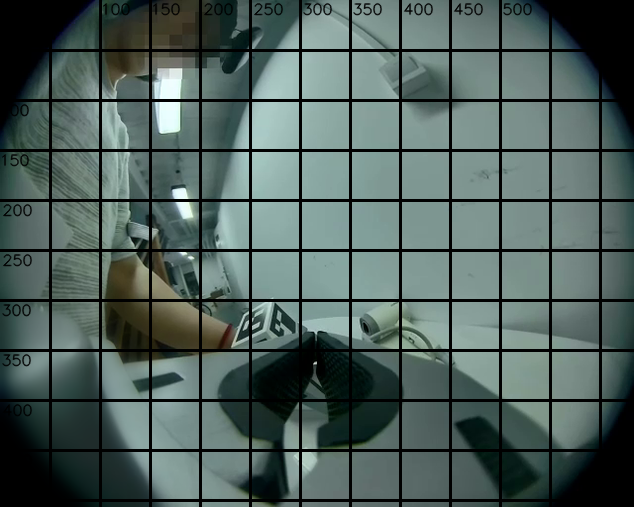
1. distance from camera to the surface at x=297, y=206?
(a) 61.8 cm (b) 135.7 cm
a
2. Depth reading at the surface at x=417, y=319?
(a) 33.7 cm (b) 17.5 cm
a
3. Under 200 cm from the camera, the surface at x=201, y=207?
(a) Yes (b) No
b
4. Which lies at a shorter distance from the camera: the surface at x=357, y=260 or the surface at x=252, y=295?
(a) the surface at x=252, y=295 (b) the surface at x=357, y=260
b
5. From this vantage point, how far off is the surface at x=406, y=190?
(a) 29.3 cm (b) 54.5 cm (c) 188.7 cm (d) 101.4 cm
a
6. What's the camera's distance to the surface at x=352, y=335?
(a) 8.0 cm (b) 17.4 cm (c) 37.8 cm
c
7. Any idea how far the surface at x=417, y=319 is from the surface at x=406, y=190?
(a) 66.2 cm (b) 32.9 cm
b
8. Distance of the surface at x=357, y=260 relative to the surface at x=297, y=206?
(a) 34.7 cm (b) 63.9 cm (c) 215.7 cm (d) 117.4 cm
a
